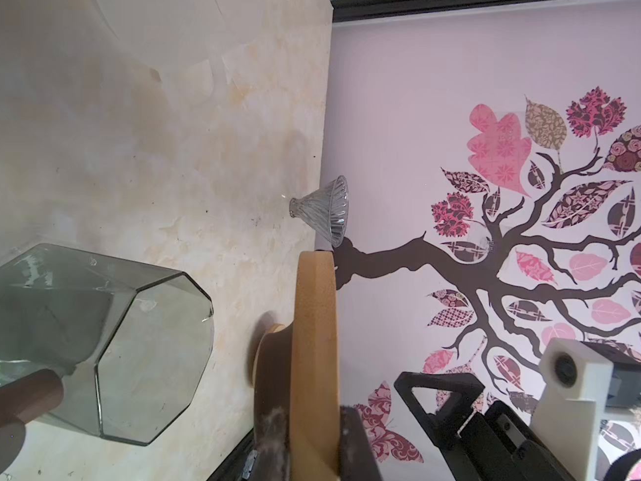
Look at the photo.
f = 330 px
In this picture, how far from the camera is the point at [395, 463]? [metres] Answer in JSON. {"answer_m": 0.739}
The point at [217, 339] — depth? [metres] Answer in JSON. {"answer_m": 0.386}
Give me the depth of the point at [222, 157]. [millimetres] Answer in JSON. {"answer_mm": 360}
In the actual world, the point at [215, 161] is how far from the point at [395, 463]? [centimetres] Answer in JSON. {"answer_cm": 72.5}
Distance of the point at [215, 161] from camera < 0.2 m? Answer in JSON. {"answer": false}
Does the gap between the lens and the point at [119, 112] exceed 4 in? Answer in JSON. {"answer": true}
